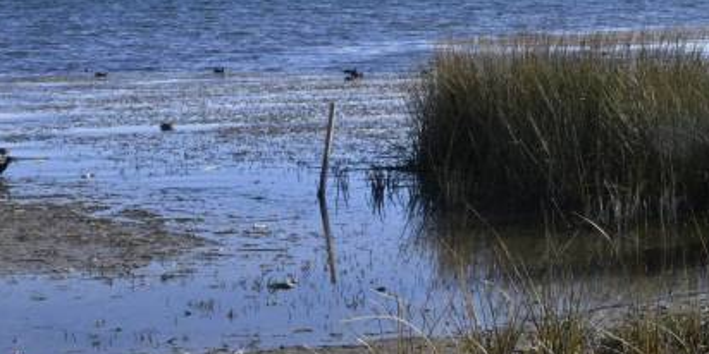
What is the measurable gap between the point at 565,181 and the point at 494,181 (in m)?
1.19

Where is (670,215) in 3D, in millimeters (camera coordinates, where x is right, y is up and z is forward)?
(2663, -326, 11751)

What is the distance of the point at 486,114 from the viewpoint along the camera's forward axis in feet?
46.5

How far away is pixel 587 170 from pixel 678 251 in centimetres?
200

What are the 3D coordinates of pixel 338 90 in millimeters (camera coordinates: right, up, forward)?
(-307, 1660, 27013)

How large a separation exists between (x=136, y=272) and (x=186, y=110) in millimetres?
12837

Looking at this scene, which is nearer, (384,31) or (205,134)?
(205,134)

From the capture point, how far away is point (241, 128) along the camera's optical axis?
20.6 meters

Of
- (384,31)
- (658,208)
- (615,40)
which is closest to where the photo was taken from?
(658,208)

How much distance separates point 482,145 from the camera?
559 inches

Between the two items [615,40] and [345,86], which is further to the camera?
[345,86]

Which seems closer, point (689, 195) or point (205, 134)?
point (689, 195)

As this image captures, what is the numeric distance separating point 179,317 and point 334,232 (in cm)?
331

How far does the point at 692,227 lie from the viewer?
37.9 ft

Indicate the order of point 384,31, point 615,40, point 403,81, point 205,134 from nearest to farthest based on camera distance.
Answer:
point 615,40, point 205,134, point 403,81, point 384,31

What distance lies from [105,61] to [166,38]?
9166mm

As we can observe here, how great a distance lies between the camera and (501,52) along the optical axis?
1493cm

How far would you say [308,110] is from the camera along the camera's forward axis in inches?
906

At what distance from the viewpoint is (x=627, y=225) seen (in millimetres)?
11704

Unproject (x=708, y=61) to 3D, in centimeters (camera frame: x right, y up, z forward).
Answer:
(358, 118, 1408)

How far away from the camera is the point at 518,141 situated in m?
13.1

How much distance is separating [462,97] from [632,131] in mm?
2645

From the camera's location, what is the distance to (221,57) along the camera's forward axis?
37.5 m
